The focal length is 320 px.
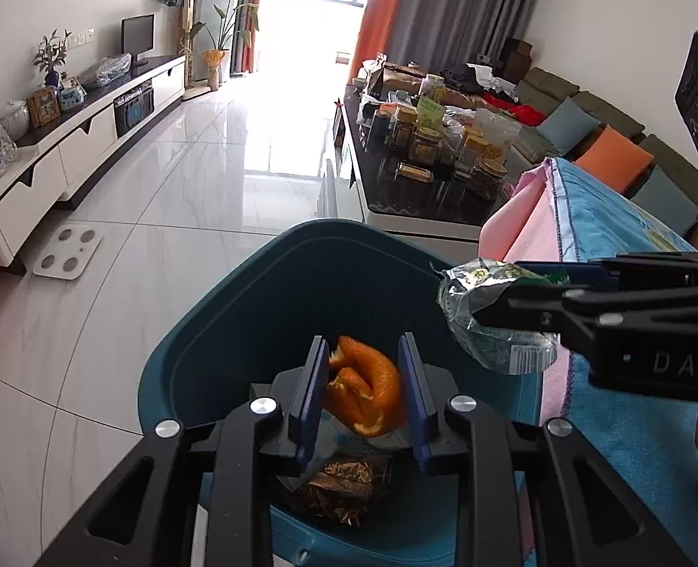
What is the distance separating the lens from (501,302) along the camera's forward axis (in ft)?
0.394

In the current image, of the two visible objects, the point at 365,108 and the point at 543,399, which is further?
the point at 365,108

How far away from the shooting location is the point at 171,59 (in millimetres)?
1700

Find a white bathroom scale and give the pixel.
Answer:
[67,253]

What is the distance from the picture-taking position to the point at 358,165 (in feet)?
2.903

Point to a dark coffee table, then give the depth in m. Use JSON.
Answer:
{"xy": [413, 203], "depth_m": 0.776}

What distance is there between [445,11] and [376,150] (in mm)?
2942

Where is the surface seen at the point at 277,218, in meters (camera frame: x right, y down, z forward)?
(-0.297, -0.267, 1.295)

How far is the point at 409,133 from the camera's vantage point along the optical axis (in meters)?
0.939

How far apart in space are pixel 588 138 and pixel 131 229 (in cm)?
263.1

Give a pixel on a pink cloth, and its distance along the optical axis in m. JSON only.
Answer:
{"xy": [523, 216], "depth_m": 0.410}

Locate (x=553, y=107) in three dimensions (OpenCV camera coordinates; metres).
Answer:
(1.605, -1.370, 1.877)

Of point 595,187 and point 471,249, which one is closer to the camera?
point 595,187

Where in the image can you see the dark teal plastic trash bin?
(256, 301)

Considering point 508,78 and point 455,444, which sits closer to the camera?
point 455,444

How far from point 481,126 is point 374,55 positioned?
2640mm

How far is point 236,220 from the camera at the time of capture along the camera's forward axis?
1233mm

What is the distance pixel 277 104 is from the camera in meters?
2.286

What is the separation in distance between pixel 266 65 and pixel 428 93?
2494 millimetres

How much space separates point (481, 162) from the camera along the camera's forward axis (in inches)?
34.49

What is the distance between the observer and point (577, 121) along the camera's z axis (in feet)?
5.206

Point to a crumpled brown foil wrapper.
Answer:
[346, 492]
